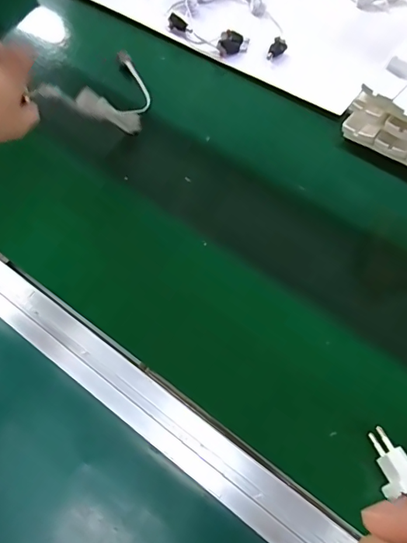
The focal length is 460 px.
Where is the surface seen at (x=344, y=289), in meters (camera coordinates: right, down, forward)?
(0.318, 0.041, 1.034)

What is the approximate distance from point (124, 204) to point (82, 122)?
12.2 centimetres

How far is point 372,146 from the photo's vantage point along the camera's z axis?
1.714ft

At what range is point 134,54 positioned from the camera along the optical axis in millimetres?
624

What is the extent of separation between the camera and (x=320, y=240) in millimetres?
712

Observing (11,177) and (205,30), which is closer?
(11,177)

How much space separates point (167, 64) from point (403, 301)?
27.04 inches

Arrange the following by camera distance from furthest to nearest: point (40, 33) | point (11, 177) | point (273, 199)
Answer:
point (40, 33)
point (273, 199)
point (11, 177)

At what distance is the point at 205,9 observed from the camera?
0.67 m

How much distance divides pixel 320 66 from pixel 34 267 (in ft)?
1.53

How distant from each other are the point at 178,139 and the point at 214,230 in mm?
144

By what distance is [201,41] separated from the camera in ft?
2.05

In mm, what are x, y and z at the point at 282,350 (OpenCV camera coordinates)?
(124, 126, 722)

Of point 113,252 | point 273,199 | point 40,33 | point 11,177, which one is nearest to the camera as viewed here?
point 11,177

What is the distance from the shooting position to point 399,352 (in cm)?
95.4

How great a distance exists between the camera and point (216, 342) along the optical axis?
706 millimetres

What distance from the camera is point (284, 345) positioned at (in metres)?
0.72

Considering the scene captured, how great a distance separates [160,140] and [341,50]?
295 millimetres

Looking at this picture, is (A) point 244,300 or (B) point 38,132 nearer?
(B) point 38,132

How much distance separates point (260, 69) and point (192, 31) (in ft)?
0.36

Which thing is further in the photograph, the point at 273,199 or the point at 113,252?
the point at 273,199

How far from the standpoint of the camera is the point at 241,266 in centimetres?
70.6

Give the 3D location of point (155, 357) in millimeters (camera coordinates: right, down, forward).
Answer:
(-72, 128, 682)
